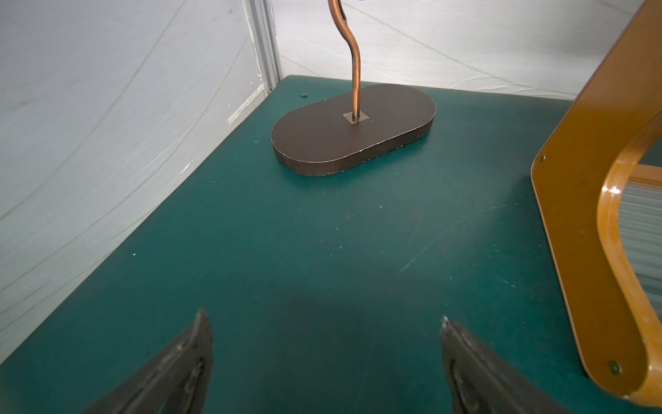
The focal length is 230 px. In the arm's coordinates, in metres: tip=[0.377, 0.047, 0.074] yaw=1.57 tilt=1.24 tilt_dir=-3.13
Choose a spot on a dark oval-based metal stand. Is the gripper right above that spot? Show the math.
Dark oval-based metal stand: at (353, 128)
Where the gripper would land: (333, 367)
Offset right in the picture ≈ 0.030 m
Offset up in the picture ≈ 0.219 m
Picture right, in the arm's axes = (cos(yaw), sin(yaw)) = (cos(1.57), sin(1.57)) = (0.001, 1.000)
Picture up, in the arm's axes = (-sin(yaw), cos(yaw)) = (-1.000, 0.001)
Move = offset right × picture right + offset up × picture up = 0.030 × (0.001, 1.000) + 0.219 × (-1.000, 0.001) = (-0.219, 0.030) m
New position = tip + move = (0.377, 0.047) + (-0.219, 0.030) = (0.158, 0.077) m
Distance to move = √((-0.219)² + 0.030²) = 0.221 m
Lined up (within 0.02 m)? 0.221 ≥ 0.02, so no
